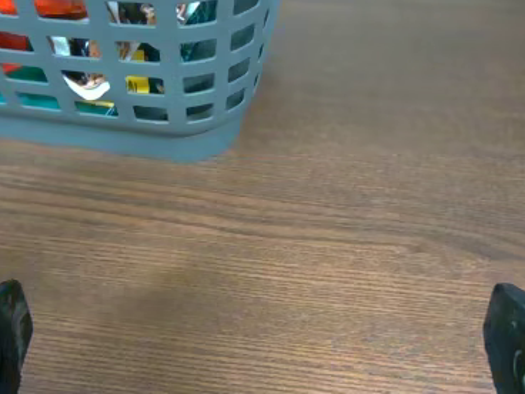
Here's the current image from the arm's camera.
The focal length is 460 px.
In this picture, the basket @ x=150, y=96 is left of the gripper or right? left
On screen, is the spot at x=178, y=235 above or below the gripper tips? above
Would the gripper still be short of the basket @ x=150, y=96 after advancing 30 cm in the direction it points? no
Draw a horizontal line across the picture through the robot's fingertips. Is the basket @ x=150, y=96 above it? yes
